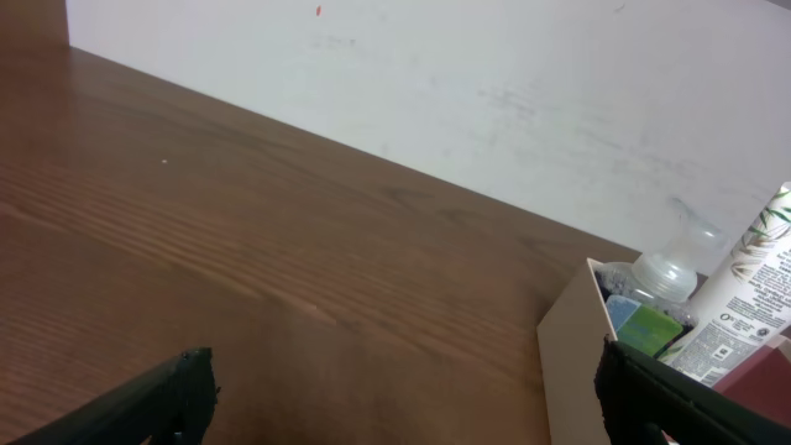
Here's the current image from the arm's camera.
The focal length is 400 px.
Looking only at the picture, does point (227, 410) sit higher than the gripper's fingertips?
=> No.
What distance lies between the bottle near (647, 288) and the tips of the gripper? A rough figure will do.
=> It's 28 cm.
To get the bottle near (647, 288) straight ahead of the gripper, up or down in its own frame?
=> You'd move down.
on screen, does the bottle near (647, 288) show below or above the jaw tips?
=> The bottle near (647, 288) appears above the jaw tips in the image.
